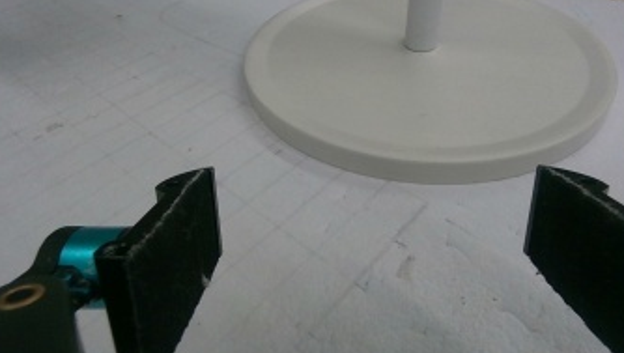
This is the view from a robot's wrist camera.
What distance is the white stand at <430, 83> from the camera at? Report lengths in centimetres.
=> 20.8 centimetres
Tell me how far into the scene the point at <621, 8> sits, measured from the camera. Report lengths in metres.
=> 0.280 metres
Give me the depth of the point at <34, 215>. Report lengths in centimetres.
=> 17.8 centimetres
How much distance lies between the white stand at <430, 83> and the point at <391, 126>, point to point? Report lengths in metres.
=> 0.042 metres
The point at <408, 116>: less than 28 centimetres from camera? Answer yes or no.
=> yes
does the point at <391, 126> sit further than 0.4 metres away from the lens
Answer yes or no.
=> no
